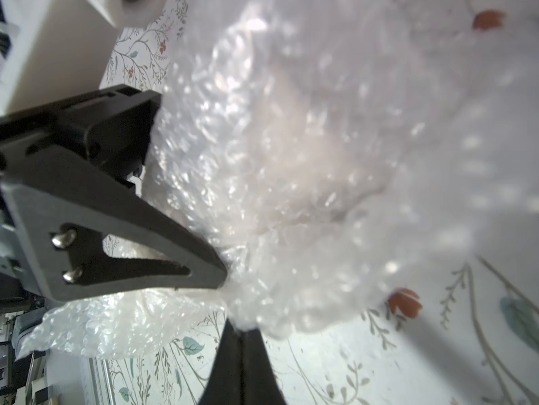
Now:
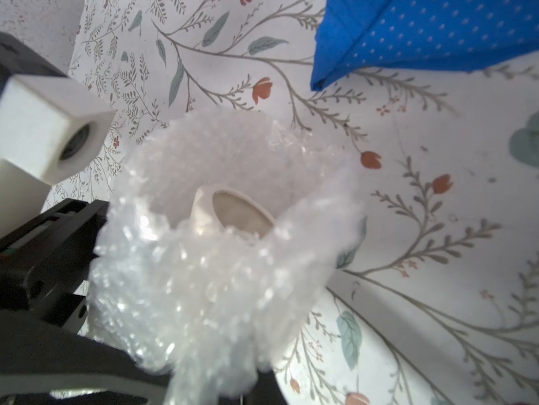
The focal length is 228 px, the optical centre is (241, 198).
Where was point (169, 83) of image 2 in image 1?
out of view
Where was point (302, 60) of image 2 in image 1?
out of view
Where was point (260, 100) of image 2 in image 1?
out of view
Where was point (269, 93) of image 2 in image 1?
out of view
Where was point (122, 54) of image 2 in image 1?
out of view
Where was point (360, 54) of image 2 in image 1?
out of view
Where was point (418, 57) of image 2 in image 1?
out of view
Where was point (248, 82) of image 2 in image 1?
out of view
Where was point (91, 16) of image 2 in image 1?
out of view
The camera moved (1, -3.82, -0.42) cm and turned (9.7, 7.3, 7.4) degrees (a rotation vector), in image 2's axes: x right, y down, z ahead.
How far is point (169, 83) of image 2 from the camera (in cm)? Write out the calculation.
In image 1: out of view, so can't triangulate
Depth by eye ≈ 21.5 cm
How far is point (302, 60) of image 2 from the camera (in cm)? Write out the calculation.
In image 1: out of view, so can't triangulate
Depth by eye ≈ 13.5 cm
